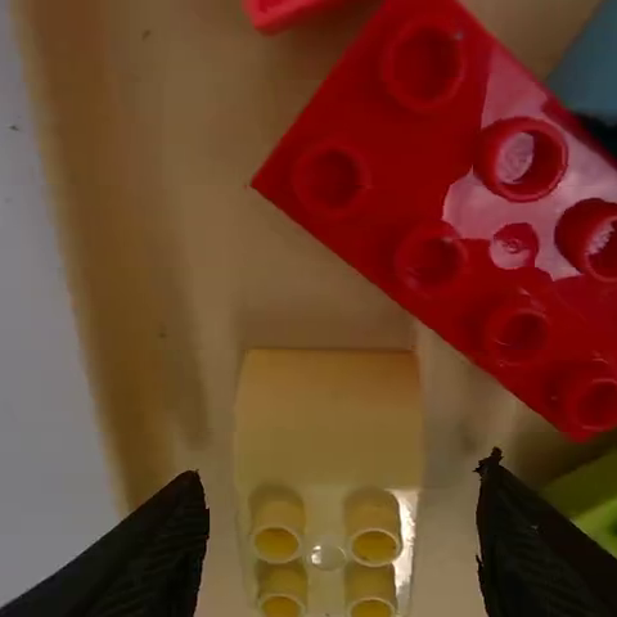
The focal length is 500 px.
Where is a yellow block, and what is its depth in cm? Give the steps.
Position in the image: (329, 417)
Endpoints: (235, 483), (419, 483)
Size in pixels = 419 - 235 = 184 px
Physical size ≈ 3.2 cm
Depth = focal length * physical size / size in pixels = 500 * 3.2 / 184 = 8.7 cm
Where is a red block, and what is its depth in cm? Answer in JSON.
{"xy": [483, 219], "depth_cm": 6.7}
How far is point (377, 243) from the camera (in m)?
0.070
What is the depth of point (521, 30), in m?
0.076
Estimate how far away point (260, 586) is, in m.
0.092
